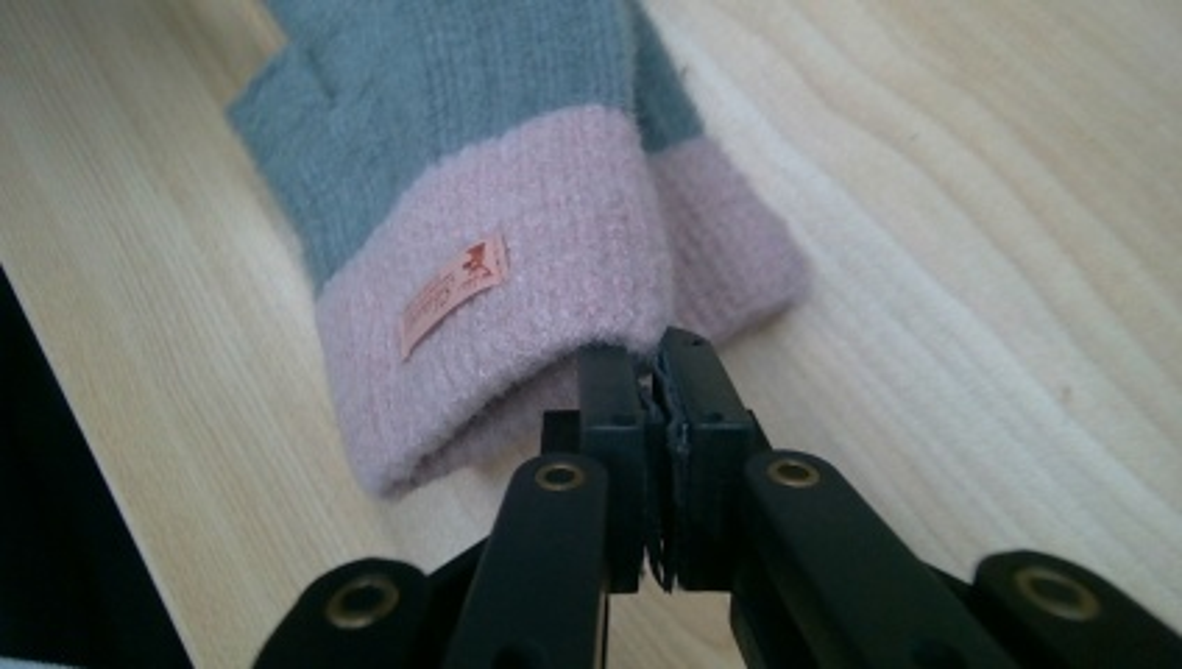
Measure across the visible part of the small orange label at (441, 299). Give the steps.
Actual span ≈ 3.1 cm
Endpoints: (400, 333), (506, 247)
Span in the image = √((506 − 400)² + (333 − 247)²) = 136 px
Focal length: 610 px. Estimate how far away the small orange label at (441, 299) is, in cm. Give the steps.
Depth = focal length × actual span / span in the image = 610 × 3.1 / 136 = 13.9 cm
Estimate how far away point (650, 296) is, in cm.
10.1
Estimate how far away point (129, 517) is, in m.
0.166
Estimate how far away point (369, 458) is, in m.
0.118
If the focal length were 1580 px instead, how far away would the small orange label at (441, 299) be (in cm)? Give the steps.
Depth = focal length × actual span / span in the image = 1580 × 3.1 / 136 = 36.0 cm
